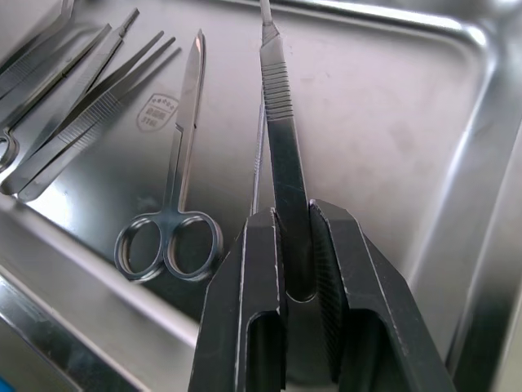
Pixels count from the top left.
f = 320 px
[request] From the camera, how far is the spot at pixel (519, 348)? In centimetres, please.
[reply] 8.5 cm
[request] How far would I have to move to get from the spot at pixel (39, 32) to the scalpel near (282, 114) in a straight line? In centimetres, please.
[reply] 19.8 cm
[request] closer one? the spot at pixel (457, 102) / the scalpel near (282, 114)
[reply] the scalpel near (282, 114)
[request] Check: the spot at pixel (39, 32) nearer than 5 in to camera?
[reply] no
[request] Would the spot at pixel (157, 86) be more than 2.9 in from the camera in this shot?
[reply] yes
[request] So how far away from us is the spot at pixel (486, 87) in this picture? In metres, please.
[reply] 0.130 m
